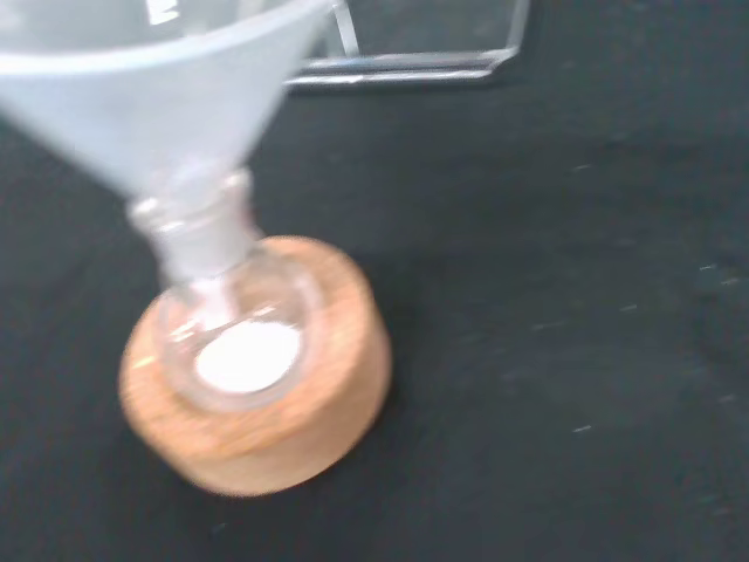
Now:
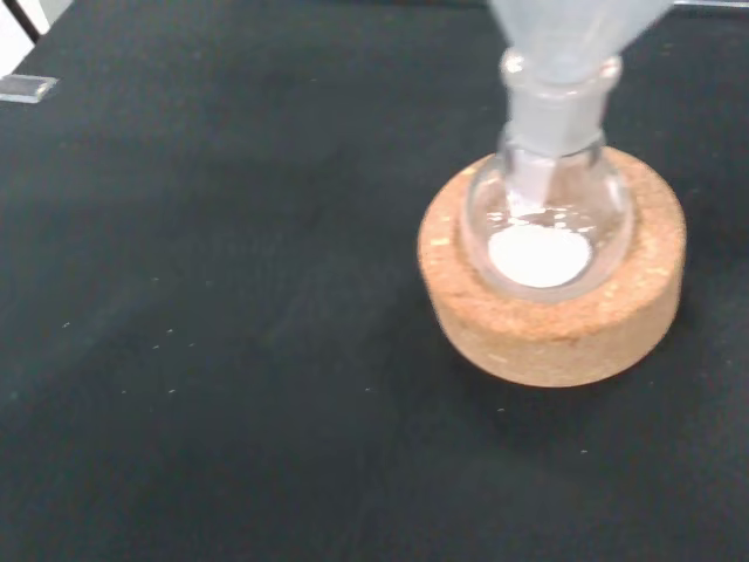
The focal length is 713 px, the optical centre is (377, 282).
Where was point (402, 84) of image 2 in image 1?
hidden
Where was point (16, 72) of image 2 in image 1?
out of view
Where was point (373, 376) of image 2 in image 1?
[103, 507]
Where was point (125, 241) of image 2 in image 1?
out of view
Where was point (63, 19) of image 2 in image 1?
out of view
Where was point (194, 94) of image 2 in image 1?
out of view
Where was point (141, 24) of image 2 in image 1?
out of view
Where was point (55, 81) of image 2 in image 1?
out of view
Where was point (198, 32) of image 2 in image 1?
out of view
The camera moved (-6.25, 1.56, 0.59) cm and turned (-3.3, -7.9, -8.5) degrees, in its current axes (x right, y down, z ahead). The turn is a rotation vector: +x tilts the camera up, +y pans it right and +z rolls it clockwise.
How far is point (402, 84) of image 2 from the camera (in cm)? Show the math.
Same point in image 1: hidden, so can't triangulate
Estimated depth ~ 32.7 cm
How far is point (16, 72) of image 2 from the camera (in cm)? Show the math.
Same point in image 1: out of view, so can't triangulate
Estimated depth ~ 41.9 cm
